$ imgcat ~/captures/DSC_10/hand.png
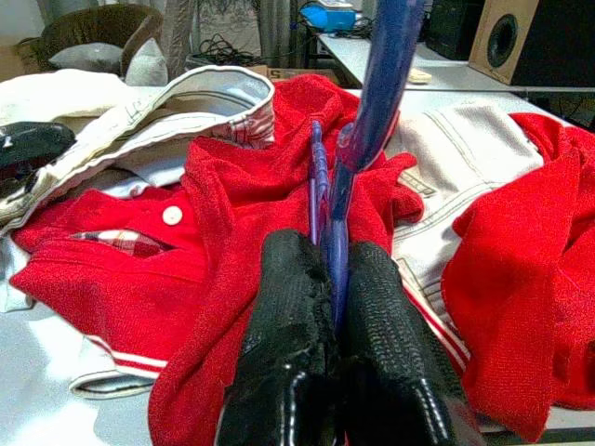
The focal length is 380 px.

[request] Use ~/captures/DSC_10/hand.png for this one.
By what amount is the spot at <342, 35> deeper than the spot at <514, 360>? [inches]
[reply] 43.7 inches
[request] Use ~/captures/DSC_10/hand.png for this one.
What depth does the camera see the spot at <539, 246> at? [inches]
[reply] 7.0 inches
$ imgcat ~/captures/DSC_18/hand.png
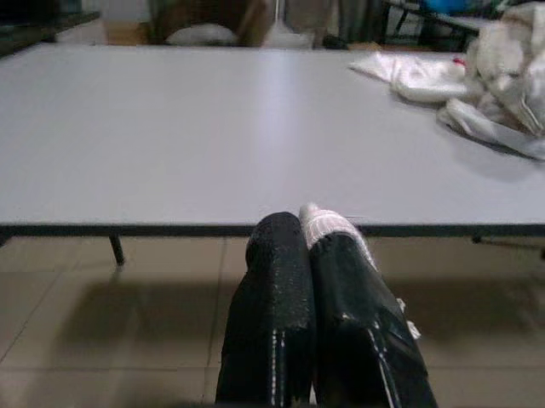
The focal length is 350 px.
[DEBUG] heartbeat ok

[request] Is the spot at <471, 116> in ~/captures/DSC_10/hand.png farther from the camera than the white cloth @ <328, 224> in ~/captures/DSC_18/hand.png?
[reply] yes
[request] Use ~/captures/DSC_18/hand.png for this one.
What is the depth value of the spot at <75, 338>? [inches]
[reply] 36.1 inches
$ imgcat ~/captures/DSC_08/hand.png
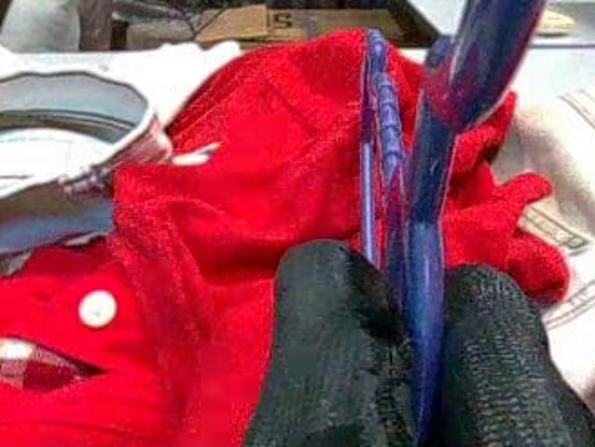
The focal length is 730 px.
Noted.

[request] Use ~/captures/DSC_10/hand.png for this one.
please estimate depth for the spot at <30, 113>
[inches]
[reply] 11.4 inches
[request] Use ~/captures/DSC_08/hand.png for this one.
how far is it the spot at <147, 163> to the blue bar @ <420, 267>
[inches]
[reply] 8.2 inches
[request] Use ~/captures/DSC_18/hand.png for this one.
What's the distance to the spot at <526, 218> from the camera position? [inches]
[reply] 12.4 inches
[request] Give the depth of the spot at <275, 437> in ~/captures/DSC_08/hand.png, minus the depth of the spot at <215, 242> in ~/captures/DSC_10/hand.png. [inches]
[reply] -5.4 inches
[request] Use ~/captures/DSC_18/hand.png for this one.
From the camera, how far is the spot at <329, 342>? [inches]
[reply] 2.4 inches
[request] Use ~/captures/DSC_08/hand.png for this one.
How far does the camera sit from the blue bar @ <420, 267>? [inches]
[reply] 3.1 inches
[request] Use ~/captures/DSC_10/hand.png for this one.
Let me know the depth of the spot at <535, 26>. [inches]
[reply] 29.1 inches
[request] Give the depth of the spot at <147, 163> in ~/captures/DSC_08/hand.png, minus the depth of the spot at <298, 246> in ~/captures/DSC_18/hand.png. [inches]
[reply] 7.9 inches
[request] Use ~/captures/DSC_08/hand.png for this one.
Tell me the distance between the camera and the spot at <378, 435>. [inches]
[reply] 2.3 inches
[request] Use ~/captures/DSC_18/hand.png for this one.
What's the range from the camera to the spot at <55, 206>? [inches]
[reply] 12.0 inches
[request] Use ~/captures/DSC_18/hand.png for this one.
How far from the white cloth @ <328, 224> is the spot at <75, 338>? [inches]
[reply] 41.7 inches
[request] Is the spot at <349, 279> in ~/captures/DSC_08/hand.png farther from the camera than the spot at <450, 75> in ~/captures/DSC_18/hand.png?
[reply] no
